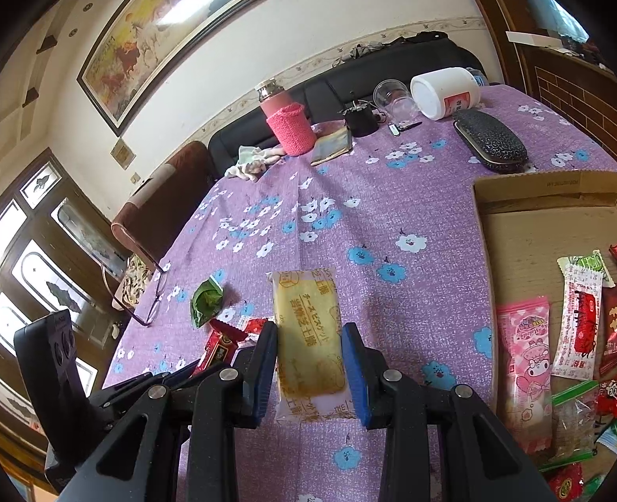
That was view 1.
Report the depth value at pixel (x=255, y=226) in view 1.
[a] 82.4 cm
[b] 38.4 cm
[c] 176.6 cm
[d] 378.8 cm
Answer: b
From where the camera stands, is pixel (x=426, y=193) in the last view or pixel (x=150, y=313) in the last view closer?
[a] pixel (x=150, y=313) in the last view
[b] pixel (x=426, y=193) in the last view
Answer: b
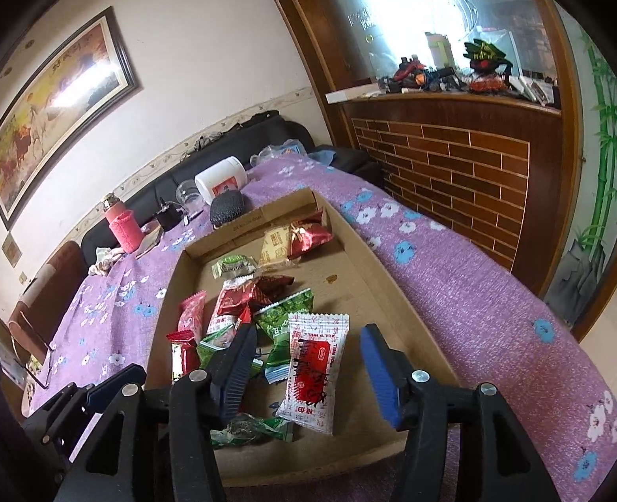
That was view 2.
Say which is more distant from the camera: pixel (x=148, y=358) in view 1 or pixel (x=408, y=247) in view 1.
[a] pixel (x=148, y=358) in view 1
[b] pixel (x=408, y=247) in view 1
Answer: a
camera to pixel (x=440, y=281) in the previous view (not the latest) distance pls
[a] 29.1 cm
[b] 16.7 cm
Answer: b
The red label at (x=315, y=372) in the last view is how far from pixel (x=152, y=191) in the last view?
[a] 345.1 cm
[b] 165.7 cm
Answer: b
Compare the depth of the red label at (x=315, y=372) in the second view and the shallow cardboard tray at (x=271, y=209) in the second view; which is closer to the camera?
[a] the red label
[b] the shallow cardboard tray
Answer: a
